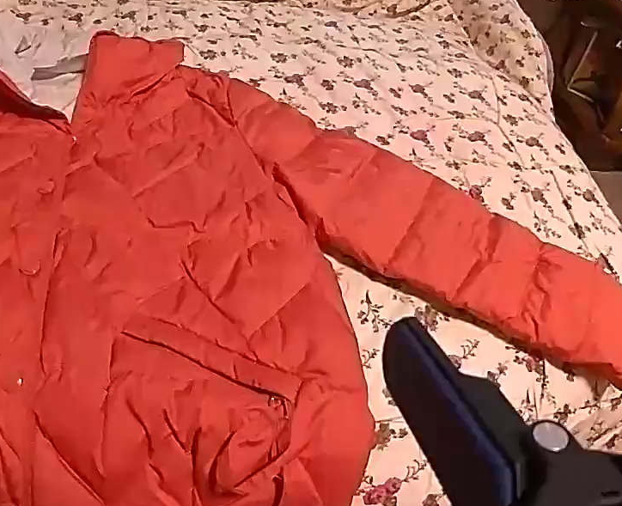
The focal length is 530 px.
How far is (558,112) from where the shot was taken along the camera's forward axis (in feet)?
5.996

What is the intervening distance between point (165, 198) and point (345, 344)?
0.205m

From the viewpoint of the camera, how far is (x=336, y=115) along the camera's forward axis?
0.656 m

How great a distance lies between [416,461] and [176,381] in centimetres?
20.0

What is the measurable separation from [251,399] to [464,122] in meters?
0.511

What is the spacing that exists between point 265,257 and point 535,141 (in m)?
0.488

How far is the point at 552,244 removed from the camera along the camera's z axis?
545 millimetres

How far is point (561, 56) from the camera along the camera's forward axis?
5.829 feet

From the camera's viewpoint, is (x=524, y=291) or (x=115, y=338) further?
(x=524, y=291)

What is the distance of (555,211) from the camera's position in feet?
2.023

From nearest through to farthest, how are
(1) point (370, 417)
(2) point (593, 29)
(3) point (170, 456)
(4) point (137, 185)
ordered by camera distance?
(3) point (170, 456)
(1) point (370, 417)
(4) point (137, 185)
(2) point (593, 29)

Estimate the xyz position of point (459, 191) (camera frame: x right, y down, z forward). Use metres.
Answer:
(0.165, -0.062, 0.566)

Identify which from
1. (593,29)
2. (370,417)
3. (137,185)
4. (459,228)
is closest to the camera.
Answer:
(370,417)

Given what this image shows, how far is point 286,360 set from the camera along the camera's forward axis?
38.2 cm

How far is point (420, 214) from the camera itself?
52.4 cm

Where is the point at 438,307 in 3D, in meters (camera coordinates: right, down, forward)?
(0.120, 0.052, 0.483)

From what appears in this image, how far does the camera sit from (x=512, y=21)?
3.520 feet

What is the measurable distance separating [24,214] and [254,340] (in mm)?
225

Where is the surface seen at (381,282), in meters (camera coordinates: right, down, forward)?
(0.065, 0.027, 0.487)

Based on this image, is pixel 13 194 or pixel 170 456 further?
pixel 13 194

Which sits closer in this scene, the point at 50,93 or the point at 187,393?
the point at 187,393

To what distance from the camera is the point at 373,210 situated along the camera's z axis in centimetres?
51.2

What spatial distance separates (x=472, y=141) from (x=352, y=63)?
8.41 inches
